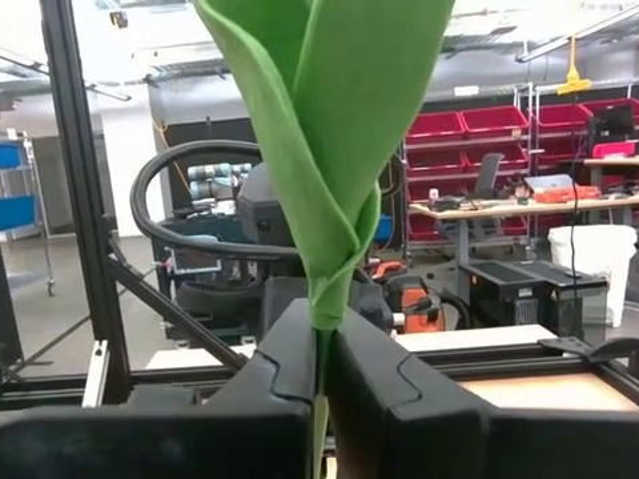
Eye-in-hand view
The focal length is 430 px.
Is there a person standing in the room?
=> No, nobody is in view.
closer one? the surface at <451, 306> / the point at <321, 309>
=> the point at <321, 309>
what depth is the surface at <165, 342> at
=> approximately 2.81 metres
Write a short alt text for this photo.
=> Gripper pinching green cloth in a workshop
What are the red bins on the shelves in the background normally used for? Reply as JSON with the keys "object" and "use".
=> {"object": "red bins", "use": "storing and sorting parts or small items"}
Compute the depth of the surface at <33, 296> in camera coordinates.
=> approximately 3.86 metres
